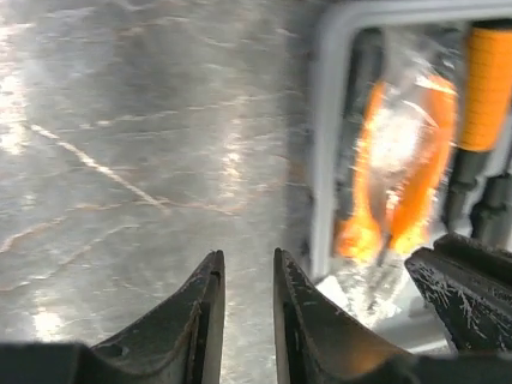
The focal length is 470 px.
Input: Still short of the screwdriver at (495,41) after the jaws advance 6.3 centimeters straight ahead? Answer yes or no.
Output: Yes.
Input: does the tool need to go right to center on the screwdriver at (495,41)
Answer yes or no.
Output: Yes.
